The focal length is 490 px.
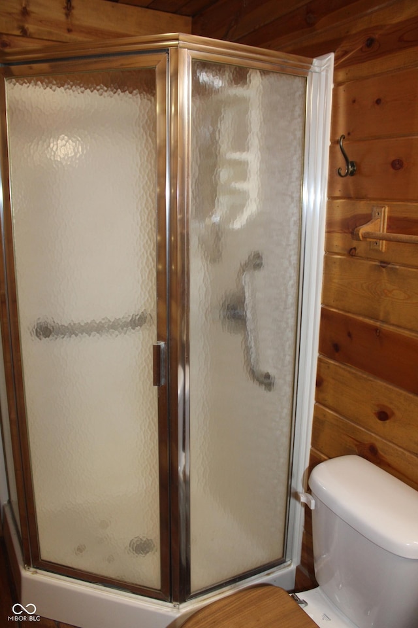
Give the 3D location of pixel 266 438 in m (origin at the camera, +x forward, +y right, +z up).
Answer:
(1.64, 0.19, -0.41)

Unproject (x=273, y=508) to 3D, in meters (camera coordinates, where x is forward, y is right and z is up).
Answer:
(1.71, 0.22, -0.68)

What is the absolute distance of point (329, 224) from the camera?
1.52m

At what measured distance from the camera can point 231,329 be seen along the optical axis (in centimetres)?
149

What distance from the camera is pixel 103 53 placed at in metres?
1.27

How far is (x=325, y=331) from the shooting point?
5.20 feet

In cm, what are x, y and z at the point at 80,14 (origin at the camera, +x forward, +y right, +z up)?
(179, -47, 108)

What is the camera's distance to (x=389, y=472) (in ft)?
4.51

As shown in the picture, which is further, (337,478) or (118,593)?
(118,593)

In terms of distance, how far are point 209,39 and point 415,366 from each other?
3.22 feet

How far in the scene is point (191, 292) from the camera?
1370 mm

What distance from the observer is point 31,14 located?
1711 mm

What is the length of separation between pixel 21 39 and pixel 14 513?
1.75 meters

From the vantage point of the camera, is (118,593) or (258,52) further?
(118,593)

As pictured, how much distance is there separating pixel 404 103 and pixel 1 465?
6.26 ft

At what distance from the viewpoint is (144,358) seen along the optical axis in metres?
1.46

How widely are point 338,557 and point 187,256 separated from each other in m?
0.89

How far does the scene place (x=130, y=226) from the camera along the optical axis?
1.39 metres

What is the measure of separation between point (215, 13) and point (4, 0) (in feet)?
2.43

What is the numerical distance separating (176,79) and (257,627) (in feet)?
4.52
